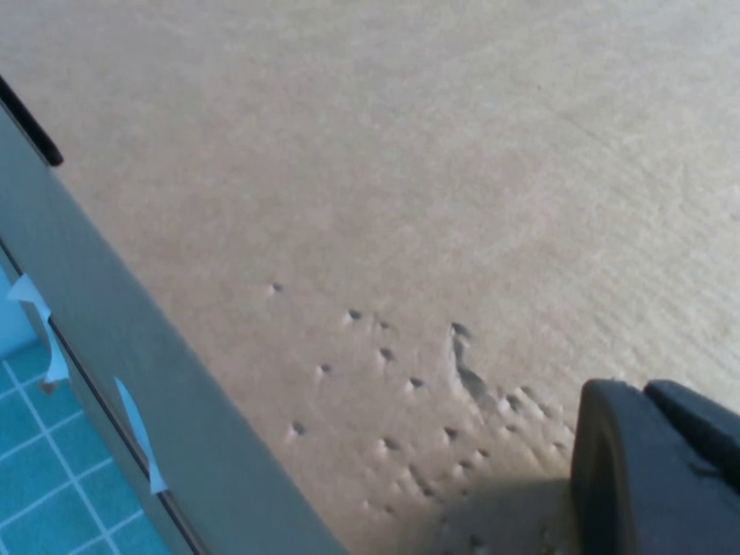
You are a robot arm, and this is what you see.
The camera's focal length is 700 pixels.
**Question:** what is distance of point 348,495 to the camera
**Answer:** The distance from the camera to point 348,495 comes out to 12 cm.

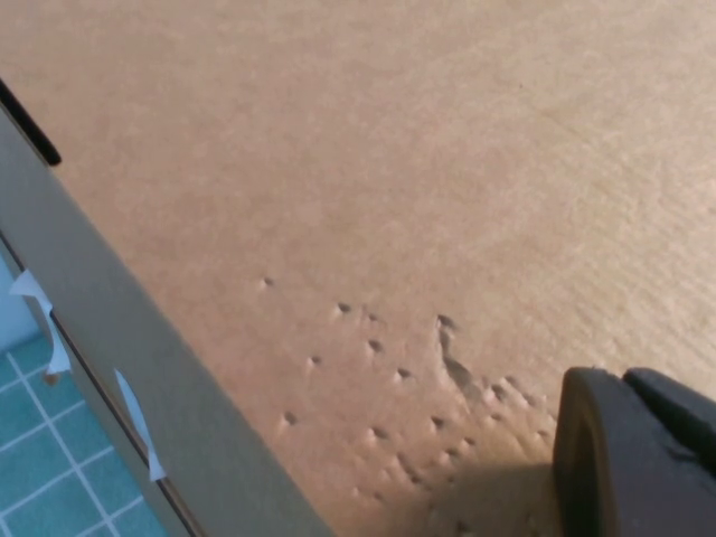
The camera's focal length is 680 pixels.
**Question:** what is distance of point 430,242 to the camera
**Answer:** The distance from the camera to point 430,242 comes out to 15 cm.

